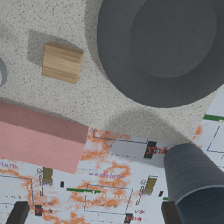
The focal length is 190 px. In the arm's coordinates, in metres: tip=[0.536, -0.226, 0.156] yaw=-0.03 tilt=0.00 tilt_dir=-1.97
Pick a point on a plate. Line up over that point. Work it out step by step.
Plate: at (173, 47)
Going straight down, the gripper lands at: (102, 106)
Error right in the picture: about 0.085 m
Error up in the picture: about 0.082 m
Picture right, in the arm's axes = (cos(yaw), sin(yaw)) = (cos(-0.03), sin(-0.03)) = (1.000, -0.030)
Picture up, in the arm's axes = (-sin(yaw), cos(yaw)) = (0.030, 1.000)
Move = error right * picture right + error up * picture up = 0.085 * (1.000, -0.030) + 0.082 * (0.030, 1.000) = (0.087, 0.079) m
New position = tip + move = (0.536, -0.226) + (0.087, 0.079) = (0.623, -0.147) m
Length of the move = sqrt(0.087^2 + 0.079^2) = 0.118 m
Lined up to begin with (within 0.02 m)? 0.118 >= 0.02, so no
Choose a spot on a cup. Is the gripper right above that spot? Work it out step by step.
Cup: at (197, 175)
Going straight down, the gripper lands at: (102, 106)
Error right in the picture: about 0.116 m
Error up in the picture: about -0.056 m
Picture right, in the arm's axes = (cos(yaw), sin(yaw)) = (cos(-0.03), sin(-0.03)) = (1.000, -0.030)
Picture up, in the arm's axes = (-sin(yaw), cos(yaw)) = (0.030, 1.000)
Move = error right * picture right + error up * picture up = 0.116 * (1.000, -0.030) + (-0.056) * (0.030, 1.000) = (0.114, -0.059) m
New position = tip + move = (0.536, -0.226) + (0.114, -0.059) = (0.650, -0.285) m
Length of the move = sqrt(0.114^2 + (-0.059)^2) = 0.128 m
Lined up (within 0.02 m)? 0.128 >= 0.02, so no
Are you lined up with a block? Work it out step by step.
Block: at (61, 62)
Going straight down, the gripper lands at: (102, 106)
Error right in the picture: about -0.044 m
Error up in the picture: about 0.068 m
Picture right, in the arm's axes = (cos(yaw), sin(yaw)) = (cos(-0.03), sin(-0.03)) = (1.000, -0.030)
Picture up, in the arm's axes = (-sin(yaw), cos(yaw)) = (0.030, 1.000)
Move = error right * picture right + error up * picture up = -0.044 * (1.000, -0.030) + 0.068 * (0.030, 1.000) = (-0.042, 0.069) m
New position = tip + move = (0.536, -0.226) + (-0.042, 0.069) = (0.494, -0.157) m
Length of the move = sqrt((-0.042)^2 + 0.069^2) = 0.081 m
Lined up (within 0.02 m)? 0.081 >= 0.02, so no
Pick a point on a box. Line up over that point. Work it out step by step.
Box: at (32, 137)
Going straight down, the gripper lands at: (102, 106)
Error right in the picture: about -0.088 m
Error up in the picture: about -0.022 m
Picture right, in the arm's axes = (cos(yaw), sin(yaw)) = (cos(-0.03), sin(-0.03)) = (1.000, -0.030)
Picture up, in the arm's axes = (-sin(yaw), cos(yaw)) = (0.030, 1.000)
Move = error right * picture right + error up * picture up = -0.088 * (1.000, -0.030) + (-0.022) * (0.030, 1.000) = (-0.089, -0.019) m
New position = tip + move = (0.536, -0.226) + (-0.089, -0.019) = (0.447, -0.245) m
Length of the move = sqrt((-0.089)^2 + (-0.019)^2) = 0.091 m
Lined up to begin with (within 0.02 m)? 0.091 >= 0.02, so no
